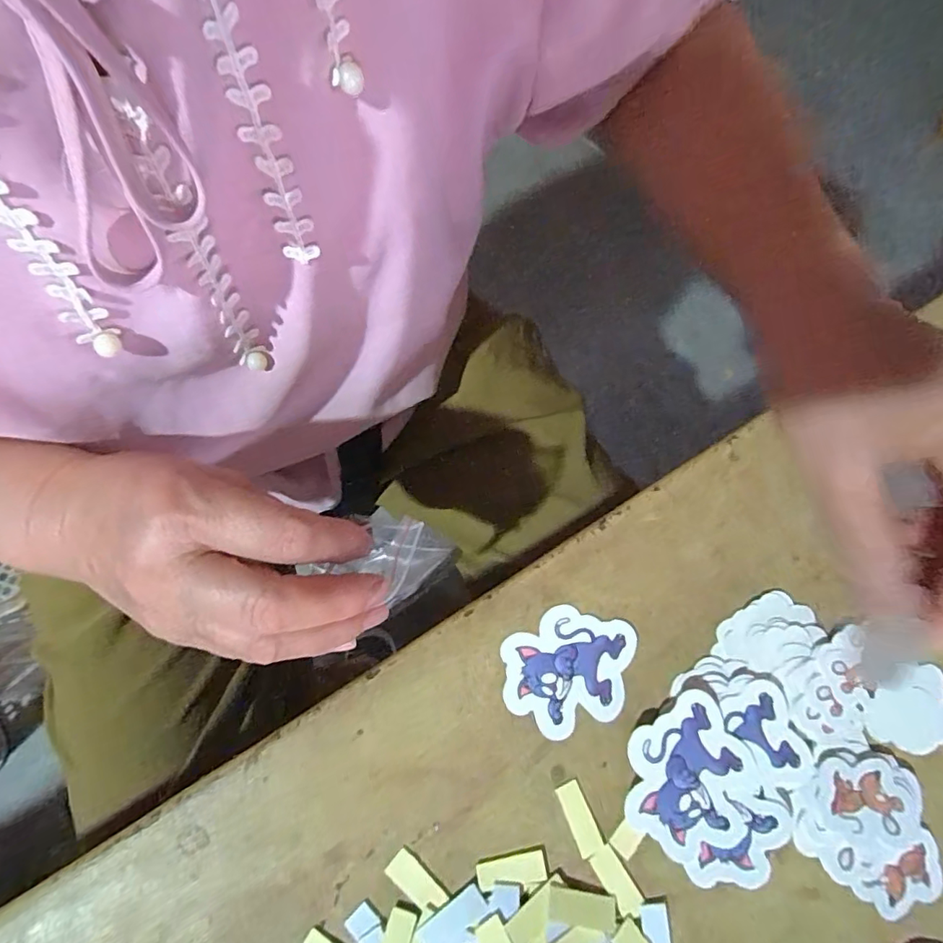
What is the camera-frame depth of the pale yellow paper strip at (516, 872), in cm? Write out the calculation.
Opposite edges: (476, 880), (547, 864)
Actual size across the line of sight ≈ 3.0 cm
Size in the image = √((547 - 476)² + (880 - 864)²) = 73 px
Focal length ≈ 520 px
Depth = focal length · actual size / size in the image = 520 · 3.0 / 73 = 21.4 cm
